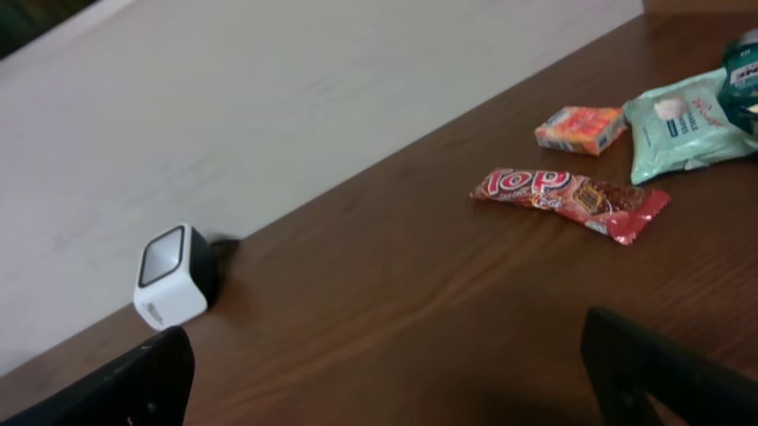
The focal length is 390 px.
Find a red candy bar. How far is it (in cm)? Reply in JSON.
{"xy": [614, 208], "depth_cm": 29.4}
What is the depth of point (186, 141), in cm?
53.3
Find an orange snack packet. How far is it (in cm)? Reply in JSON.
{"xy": [583, 129], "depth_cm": 37.8}
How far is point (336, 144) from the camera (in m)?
0.574
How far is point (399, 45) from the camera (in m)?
0.533
